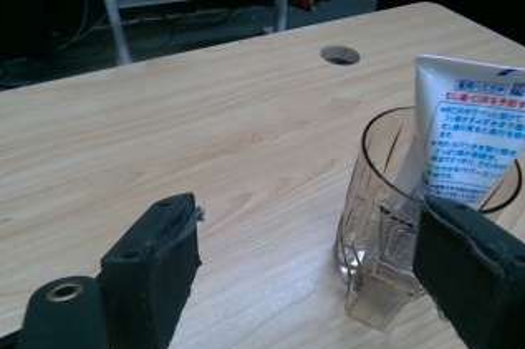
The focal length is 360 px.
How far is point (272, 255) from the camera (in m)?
0.251
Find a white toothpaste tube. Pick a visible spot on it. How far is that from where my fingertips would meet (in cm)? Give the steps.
Where the fingertips would meet: at (302, 222), depth ≈ 11.4 cm
White toothpaste tube: at (487, 105), depth ≈ 13.5 cm
Forward = object depth - fingertip depth = 13.5 - 11.4 = 2.1 cm
Right of the fingertips ≈ 7.2 cm
Down from the fingertips ≈ -4.3 cm
Straight-line distance = √(forward² + right² + down²) = √(2.1² + 7.2² + (-4.3)²) = 8.6 cm
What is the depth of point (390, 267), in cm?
16.7
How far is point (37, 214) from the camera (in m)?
0.263
